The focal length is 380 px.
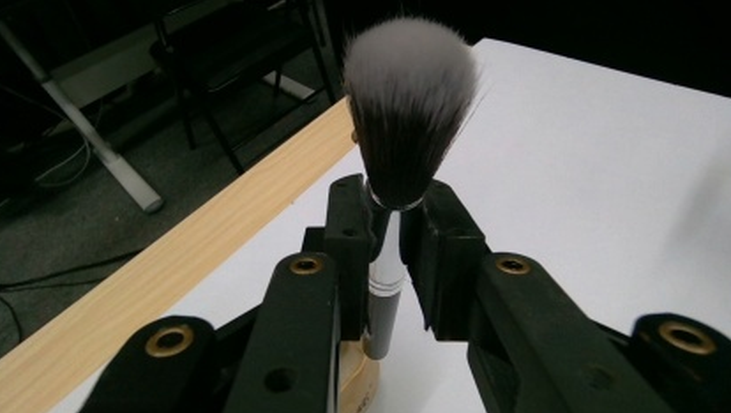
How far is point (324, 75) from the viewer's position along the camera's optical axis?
1.33 metres

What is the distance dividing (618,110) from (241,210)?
1.467ft

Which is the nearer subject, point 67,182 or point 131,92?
point 67,182

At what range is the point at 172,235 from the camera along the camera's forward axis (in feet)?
1.36

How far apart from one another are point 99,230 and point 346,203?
4.829ft

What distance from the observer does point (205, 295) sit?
0.34 m

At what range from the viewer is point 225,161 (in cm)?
142.3

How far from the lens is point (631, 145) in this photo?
1.329ft

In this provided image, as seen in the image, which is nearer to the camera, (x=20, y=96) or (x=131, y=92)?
(x=20, y=96)

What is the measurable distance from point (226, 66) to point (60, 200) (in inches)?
34.50

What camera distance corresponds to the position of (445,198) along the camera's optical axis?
0.318 feet

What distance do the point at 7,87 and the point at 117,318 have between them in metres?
1.48

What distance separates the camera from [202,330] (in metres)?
0.06

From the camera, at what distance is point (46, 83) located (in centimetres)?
117.3

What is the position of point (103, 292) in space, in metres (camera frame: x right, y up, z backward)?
(-0.263, -0.086, -0.378)

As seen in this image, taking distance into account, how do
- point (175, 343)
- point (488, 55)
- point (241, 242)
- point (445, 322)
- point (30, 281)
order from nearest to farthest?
point (175, 343)
point (445, 322)
point (241, 242)
point (488, 55)
point (30, 281)

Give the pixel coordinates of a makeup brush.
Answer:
(403, 103)

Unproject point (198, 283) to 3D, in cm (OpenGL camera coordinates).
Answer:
(-16.4, -7.6, -37.4)
